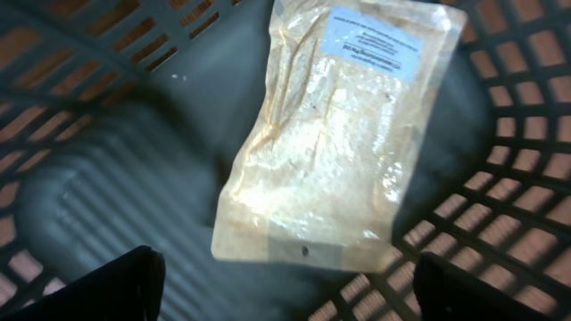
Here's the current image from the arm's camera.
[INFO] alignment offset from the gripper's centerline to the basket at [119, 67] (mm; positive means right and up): (-94, 48)
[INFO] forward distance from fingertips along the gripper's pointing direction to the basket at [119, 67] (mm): 99
